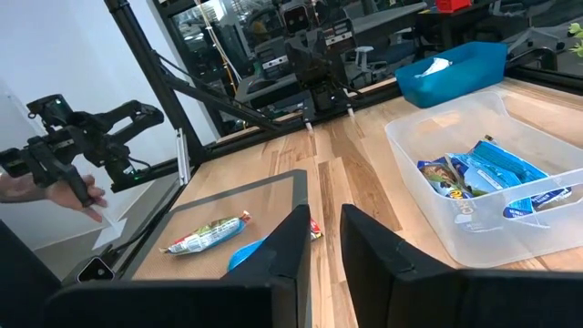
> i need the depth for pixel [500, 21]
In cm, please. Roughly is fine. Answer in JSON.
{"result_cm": 313}
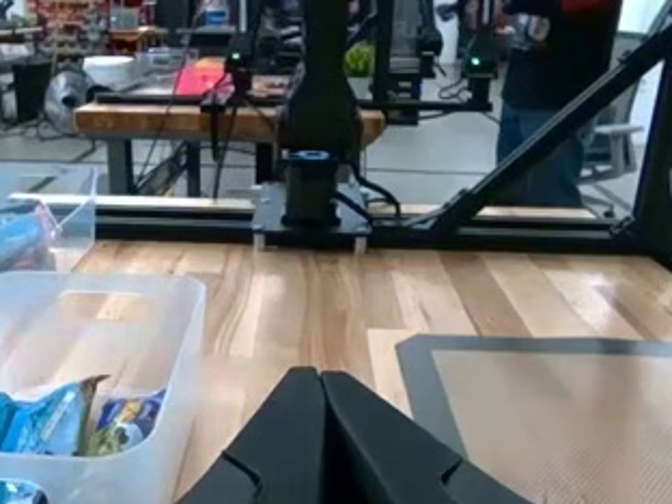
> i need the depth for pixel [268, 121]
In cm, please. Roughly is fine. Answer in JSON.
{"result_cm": 165}
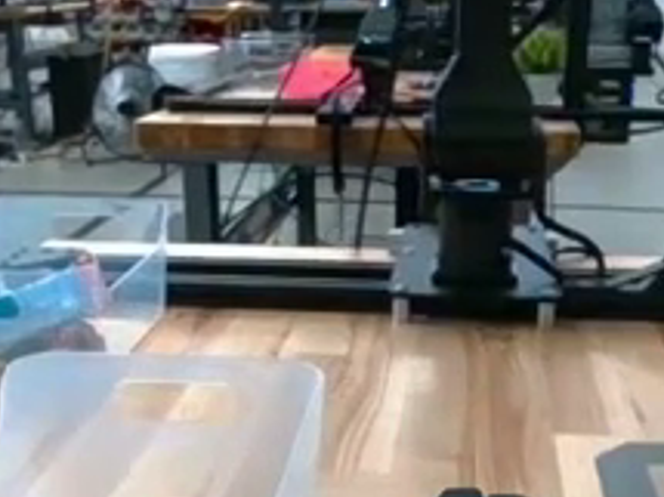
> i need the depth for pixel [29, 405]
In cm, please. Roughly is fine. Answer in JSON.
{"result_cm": 44}
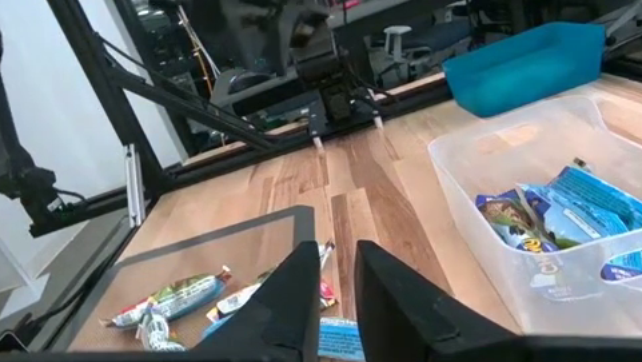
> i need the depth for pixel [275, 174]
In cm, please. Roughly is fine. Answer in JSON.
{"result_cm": 70}
